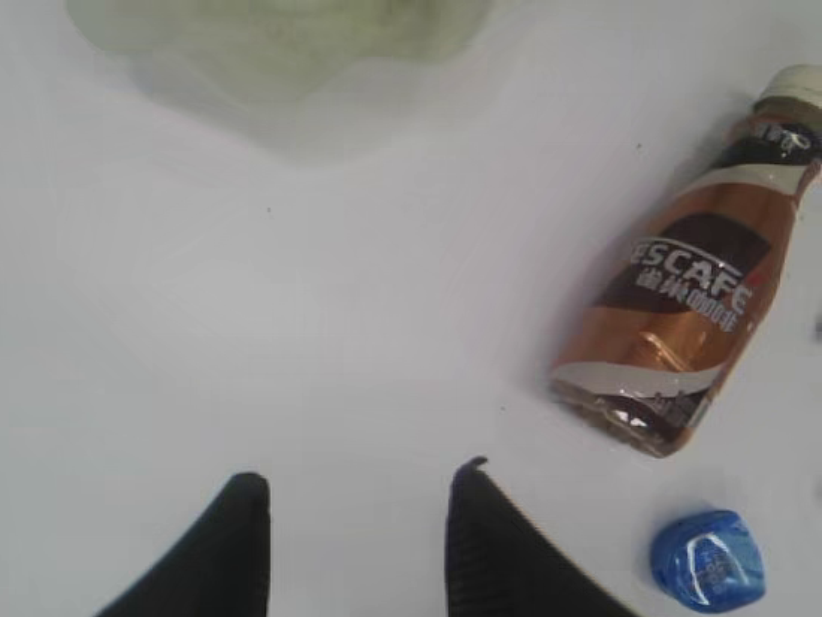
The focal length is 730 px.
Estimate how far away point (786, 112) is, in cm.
28.9
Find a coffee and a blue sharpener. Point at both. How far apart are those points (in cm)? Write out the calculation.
Coffee: pixel (695, 318), depth ≈ 26.7 cm
Blue sharpener: pixel (707, 559), depth ≈ 30.0 cm
Difference in the image plane ≈ 9.9 cm
Depth difference = 30.0 − 26.7 = 3.3 cm
Total distance = √(difference in the image plane² + depth difference²) = √(9.9² + 3.3²) = 10.4 cm
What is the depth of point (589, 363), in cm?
27.8
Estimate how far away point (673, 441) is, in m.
0.272
